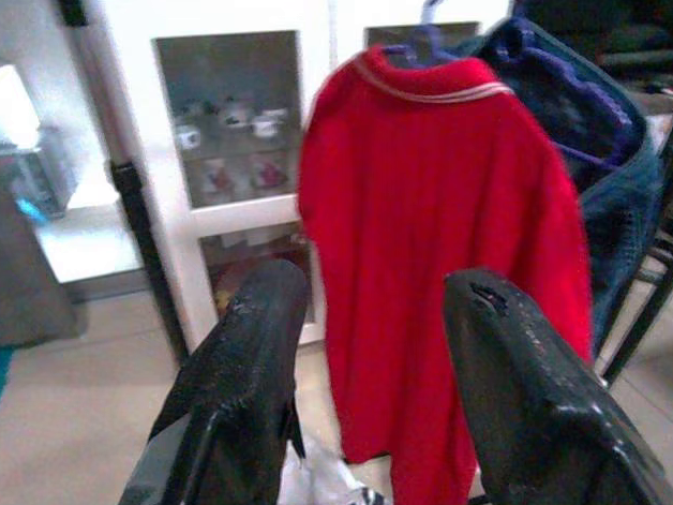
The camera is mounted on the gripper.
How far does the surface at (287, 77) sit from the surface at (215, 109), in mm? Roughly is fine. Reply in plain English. I'd say 146 mm.
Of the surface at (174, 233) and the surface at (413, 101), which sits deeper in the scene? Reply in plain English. That's the surface at (174, 233).
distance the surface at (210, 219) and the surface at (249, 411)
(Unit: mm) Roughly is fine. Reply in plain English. About 813 mm, straight-line.
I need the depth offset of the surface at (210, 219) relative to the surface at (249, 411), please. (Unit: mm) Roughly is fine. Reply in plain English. Around 775 mm, I think.
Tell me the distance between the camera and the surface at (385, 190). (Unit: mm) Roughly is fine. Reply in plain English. The surface at (385, 190) sits about 463 mm away.
